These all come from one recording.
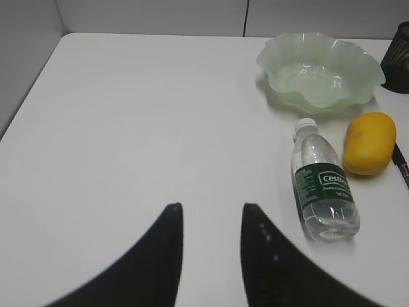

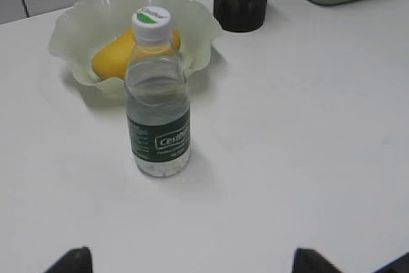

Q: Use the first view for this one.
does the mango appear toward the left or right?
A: Right
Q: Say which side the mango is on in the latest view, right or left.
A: Left
